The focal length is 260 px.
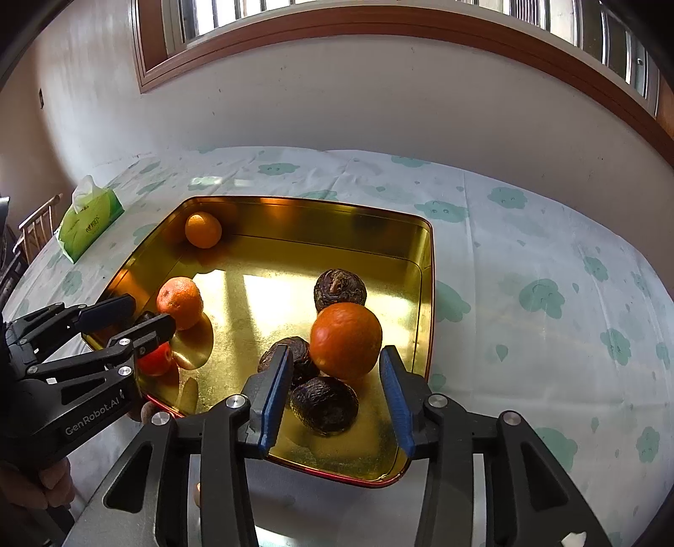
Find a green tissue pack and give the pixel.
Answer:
(89,219)

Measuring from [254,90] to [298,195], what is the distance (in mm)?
398

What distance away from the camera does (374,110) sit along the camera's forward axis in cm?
41.8

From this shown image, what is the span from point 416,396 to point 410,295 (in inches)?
4.94

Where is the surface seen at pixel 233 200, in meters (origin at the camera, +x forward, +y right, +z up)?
(0.220, -0.095, 0.080)

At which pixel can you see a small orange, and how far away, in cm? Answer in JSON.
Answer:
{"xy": [203, 229], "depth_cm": 22.4}

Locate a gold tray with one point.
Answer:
(426,269)

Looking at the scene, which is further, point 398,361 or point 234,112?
point 234,112

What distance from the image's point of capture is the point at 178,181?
374mm

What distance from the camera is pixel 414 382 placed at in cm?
8.7

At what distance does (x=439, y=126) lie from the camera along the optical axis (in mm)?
396

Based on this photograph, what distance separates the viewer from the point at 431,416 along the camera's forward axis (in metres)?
0.07

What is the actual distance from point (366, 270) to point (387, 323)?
5.3 centimetres

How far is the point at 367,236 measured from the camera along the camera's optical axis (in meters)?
0.21

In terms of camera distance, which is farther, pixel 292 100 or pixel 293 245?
pixel 292 100

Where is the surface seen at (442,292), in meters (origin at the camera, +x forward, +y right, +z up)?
(0.199, 0.086, -0.006)

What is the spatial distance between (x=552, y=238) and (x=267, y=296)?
0.34 meters

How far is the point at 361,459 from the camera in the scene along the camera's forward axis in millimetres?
124

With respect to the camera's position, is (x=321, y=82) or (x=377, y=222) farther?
(x=321, y=82)

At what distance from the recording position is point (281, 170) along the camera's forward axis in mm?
351
